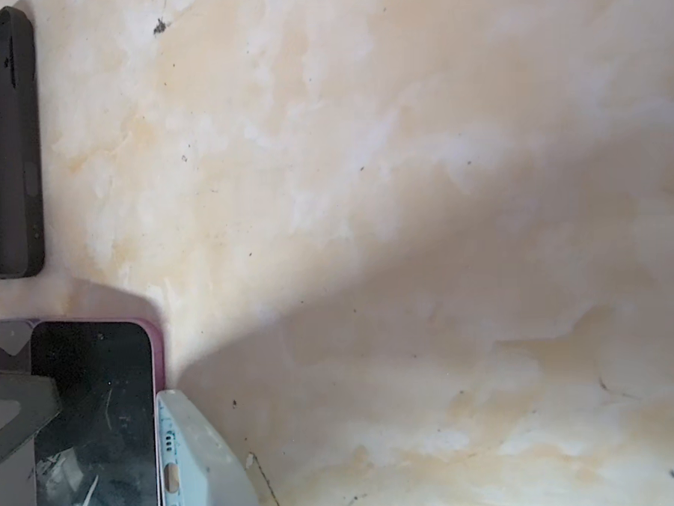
the depth at pixel [552, 290] (inches)? No need to be exact. Format: JSON
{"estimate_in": 6}
camera to pixel [461, 420] distance pls
(Unit: inches) No need to be exact. Format: JSON
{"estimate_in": 6}
does the camera sit more than 5 inches from pixel [159, 336]
Format: JSON
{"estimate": true}
What's the camera depth reading for pixel [170, 85] (inches)? No need to be exact. Format: JSON
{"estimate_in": 8}
How far is pixel [37, 421] from me, looking through this camera (inches)? No need to be exact. Format: JSON
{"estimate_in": 8}
distance from pixel [159, 336] to pixel [170, 85] (inches)? No need to be exact. Format: JSON
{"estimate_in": 4}
